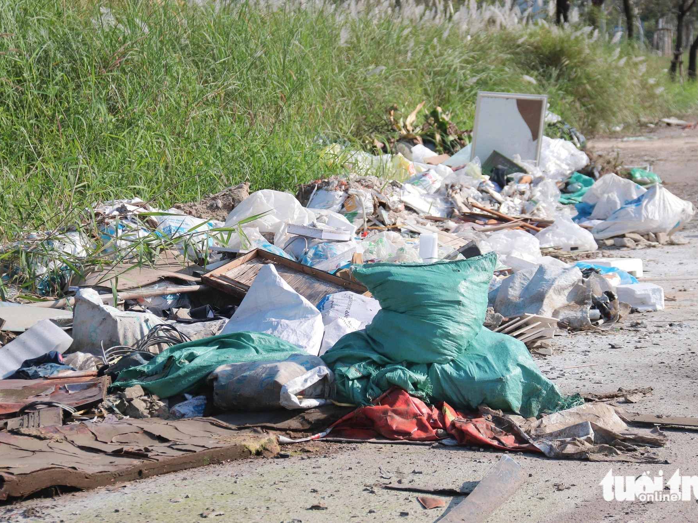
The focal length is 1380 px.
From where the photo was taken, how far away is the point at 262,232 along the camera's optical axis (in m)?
10.4

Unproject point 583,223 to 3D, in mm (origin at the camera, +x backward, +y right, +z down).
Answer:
(-14225, 2421, -393)

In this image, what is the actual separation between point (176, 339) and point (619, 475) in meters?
2.98

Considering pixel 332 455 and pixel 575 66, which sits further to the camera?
pixel 575 66

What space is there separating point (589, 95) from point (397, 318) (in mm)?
21135

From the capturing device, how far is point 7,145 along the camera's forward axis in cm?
1168

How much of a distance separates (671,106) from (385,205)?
84.5 feet

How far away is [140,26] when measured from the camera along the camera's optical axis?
13473 millimetres

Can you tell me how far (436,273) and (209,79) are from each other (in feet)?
26.5

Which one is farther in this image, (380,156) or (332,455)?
(380,156)

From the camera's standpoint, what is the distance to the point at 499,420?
18.8ft

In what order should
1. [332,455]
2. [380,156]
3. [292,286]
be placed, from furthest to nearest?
[380,156] > [292,286] > [332,455]

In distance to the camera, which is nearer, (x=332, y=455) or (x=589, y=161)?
(x=332, y=455)

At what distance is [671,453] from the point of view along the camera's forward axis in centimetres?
522

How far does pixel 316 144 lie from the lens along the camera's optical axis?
46.6 ft

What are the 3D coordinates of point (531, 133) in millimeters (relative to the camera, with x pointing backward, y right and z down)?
(-16575, 2190, -1543)

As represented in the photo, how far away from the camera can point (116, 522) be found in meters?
4.22

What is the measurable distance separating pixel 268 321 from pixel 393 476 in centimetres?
251

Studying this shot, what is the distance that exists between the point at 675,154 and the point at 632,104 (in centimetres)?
531

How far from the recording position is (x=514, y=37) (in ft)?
85.2

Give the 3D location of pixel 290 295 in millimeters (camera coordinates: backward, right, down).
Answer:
(-7451, -319, 185)

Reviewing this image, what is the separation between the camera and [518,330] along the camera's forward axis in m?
7.83

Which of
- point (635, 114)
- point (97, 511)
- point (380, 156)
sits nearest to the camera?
point (97, 511)
